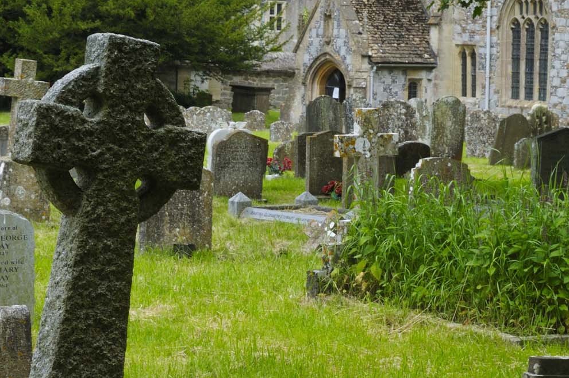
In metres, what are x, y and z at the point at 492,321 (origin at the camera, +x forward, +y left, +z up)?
(8.72, -1.58, -1.01)

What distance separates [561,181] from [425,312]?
7191 millimetres

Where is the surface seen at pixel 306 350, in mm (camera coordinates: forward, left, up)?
(7517, -141, -1057)

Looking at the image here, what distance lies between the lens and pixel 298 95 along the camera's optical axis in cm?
4078

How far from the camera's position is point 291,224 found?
14.8 metres

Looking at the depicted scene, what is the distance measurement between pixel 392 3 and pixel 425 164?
27.2 meters

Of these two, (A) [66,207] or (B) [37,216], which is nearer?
(A) [66,207]

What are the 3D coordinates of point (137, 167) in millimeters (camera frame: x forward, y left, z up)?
(4005, 505, 73)

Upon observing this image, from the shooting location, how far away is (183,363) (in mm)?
7022

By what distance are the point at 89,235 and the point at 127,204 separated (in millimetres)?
177

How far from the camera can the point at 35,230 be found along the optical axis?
14.0 meters

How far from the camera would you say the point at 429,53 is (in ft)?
131

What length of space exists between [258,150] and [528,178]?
4.88m

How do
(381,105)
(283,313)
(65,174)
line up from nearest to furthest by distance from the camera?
(65,174), (283,313), (381,105)

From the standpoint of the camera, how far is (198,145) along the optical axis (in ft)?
13.6

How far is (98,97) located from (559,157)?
42.7ft

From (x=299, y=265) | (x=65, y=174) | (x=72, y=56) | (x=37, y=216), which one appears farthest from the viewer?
(x=72, y=56)

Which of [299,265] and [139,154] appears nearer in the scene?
[139,154]

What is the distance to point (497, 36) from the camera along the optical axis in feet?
129

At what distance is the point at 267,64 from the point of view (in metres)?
48.8

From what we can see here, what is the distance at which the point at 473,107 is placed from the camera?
39297mm

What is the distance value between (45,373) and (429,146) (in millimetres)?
15077

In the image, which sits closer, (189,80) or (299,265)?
(299,265)
